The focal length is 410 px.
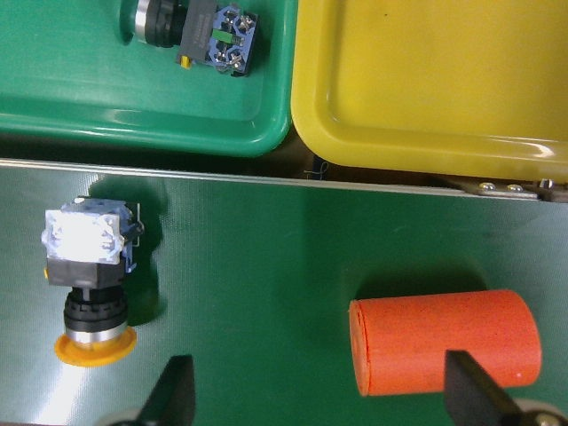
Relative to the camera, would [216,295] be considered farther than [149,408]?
Yes

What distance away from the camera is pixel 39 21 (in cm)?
25.2

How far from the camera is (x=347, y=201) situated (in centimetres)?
20.7

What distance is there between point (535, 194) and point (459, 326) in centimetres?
8.1

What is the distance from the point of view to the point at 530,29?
25.3 cm

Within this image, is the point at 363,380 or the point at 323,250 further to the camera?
the point at 323,250

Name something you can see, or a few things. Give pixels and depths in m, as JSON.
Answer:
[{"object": "orange cylinder", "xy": [444, 342], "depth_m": 0.186}]

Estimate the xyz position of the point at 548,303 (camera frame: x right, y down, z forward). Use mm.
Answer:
(139, 48, 219)

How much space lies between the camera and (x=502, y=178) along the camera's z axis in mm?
246

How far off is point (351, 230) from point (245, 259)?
0.056 metres

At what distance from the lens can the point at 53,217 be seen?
7.34 inches

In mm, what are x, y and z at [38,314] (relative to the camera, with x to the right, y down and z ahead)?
(-134, 55, 224)

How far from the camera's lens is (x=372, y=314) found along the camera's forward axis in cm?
19.4

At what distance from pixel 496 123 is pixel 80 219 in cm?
24.9

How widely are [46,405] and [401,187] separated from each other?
0.763 ft

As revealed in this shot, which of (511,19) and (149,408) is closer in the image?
(149,408)

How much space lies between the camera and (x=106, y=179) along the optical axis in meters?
0.206

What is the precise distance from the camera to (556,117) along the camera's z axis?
265 millimetres
